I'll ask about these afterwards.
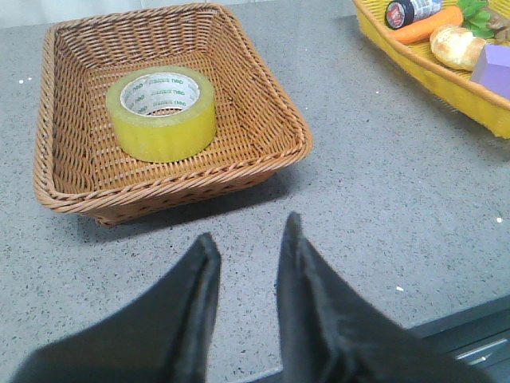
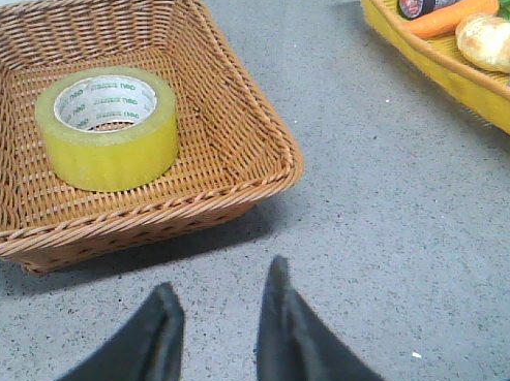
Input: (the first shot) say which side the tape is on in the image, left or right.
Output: Left
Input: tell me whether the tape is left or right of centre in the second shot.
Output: Left
